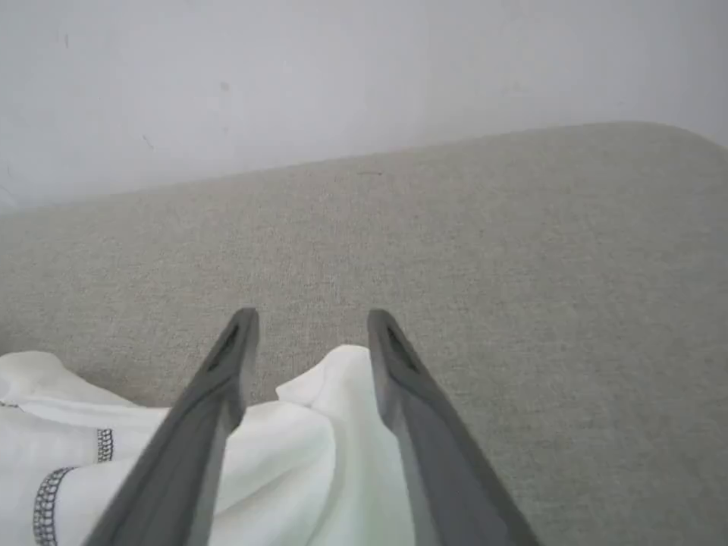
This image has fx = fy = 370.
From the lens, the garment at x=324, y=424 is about 138mm away.
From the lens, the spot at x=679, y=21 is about 388mm away.
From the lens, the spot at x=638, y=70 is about 423mm away.
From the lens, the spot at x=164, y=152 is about 459mm away.
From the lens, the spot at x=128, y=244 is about 276mm away.
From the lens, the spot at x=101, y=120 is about 419mm away.
